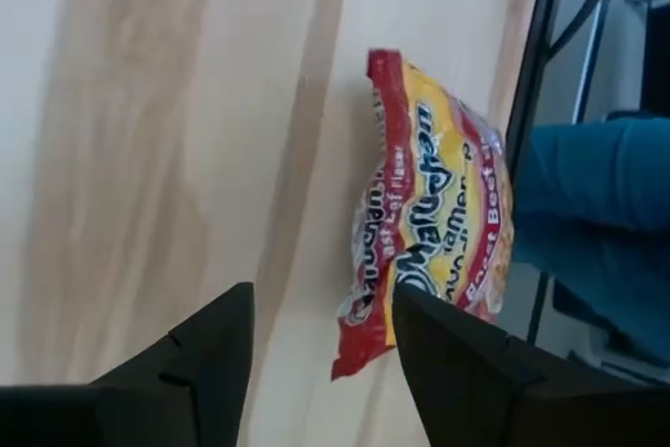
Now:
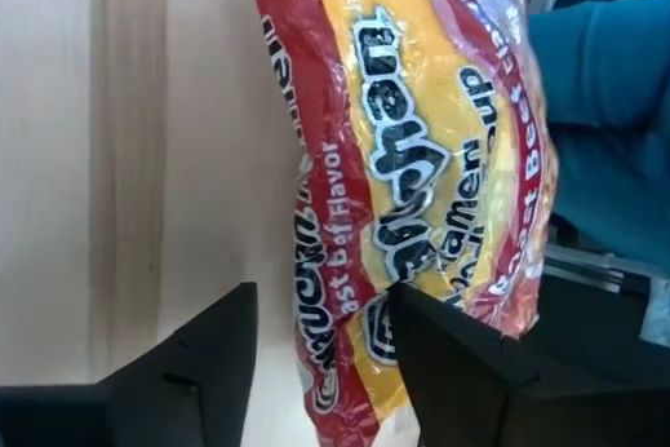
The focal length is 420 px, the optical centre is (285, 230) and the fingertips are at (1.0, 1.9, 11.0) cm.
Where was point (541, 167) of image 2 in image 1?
[500, 222]
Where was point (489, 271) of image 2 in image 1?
[466, 273]
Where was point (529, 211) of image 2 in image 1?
[490, 247]
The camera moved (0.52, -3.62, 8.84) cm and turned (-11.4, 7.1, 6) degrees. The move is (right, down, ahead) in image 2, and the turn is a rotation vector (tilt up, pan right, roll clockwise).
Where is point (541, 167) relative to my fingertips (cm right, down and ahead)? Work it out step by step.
Match in image 1: (500, 222)
Lens distortion: small
Without the rotation = (500, 222) rotated by (11.4, -7.1, -6) degrees = (437, 120)
Disparity in x = 437 - 541 = -104 px
Pixels from centre = 437 - 285 = 152 px
Depth = (focal length * move right - pixels from centre * move ahead) / disparity = (420 * 0.52 - 152 * 8.84) / (-104) = (218.4 - 1343.68) / (-104) = -1125.28 / (-104) = 10.8 cm
Right of the camera = (x - centre x) * depth / focal length = (541 - 285) * 10.8 / 420 = 6.6 cm
Down from the camera = (y - centre y) * depth / focal length = (167 - 230) * 10.8 / 420 = -1.6 cm
Offset = (right, down, depth) - fingertips = (6.6, -1.6, 10.8) - (1.0, 1.9, 11.0) = (5.6, -3.5, -0.2) cm
Is that point where the fingertips would close? no
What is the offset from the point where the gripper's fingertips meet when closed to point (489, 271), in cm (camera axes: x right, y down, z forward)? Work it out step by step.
Match in image 1: (466, 273)
Lens distortion: small
Without the rotation = (466, 273) rotated by (11.4, -7.1, -6) degrees = (407, 173)
Disparity in y = 173 - 271 = -98 px
Pixels from centre = 173 - 230 = -57 px
Depth = (focal length * move down - pixels from centre * move ahead) / disparity = (420 * (-3.62) - (-57) * 8.84) / (-98) = (-1520.4 - (-503.88)) / (-98) = -1016.52 / (-98) = 10.4 cm
Right of the camera = (x - centre x) * depth / focal length = (489 - 285) * 10.4 / 420 = 5.1 cm
Down from the camera = (y - centre y) * depth / focal length = (271 - 230) * 10.4 / 420 = 1.0 cm
Offset = (right, down, depth) - fingertips = (5.1, 1.0, 10.4) - (1.0, 1.9, 11.0) = (4.1, -0.9, -0.6) cm
Is that point where the fingertips would close? maybe
